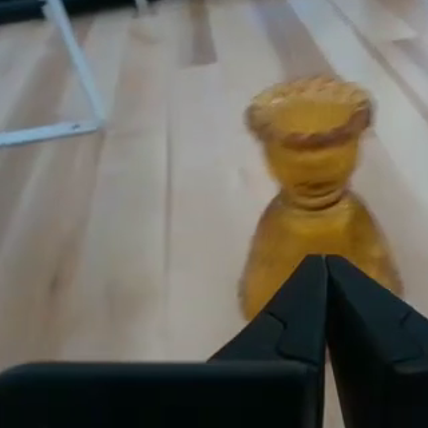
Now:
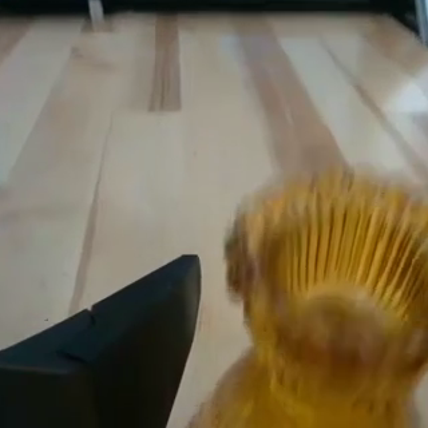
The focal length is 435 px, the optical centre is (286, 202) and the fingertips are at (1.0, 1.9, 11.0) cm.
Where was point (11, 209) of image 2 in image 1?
[117, 133]
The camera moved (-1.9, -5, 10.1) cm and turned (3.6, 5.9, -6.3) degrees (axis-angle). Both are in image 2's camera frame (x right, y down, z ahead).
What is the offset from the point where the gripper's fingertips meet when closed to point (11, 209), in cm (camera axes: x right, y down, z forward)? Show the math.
In image 1: (117, 133)
Lens distortion: small
Without the rotation = (117, 133) rotated by (-3.6, -5.9, 6.3) degrees = (73, 137)
Disparity in y = 137 − 209 = -72 px
Pixels from centre = 137 − 202 = -65 px
Depth = (focal length × move down − pixels from centre × move ahead) ÷ disparity = (435 × (-5) − (-65) × 10.1) ÷ (-72) = (-2175 − (-656.5)) ÷ (-72) = -1518.5 ÷ (-72) = 21.1 cm
Right of the camera ≈ -13.5 cm
Down from the camera ≈ 0.3 cm
Offset = (right, down, depth) − fingertips = (-13.5, 0.3, 21.1) − (1.0, 1.9, 11.0) = (-14.5, -1.6, 10.1) cm
Between the fingers? no
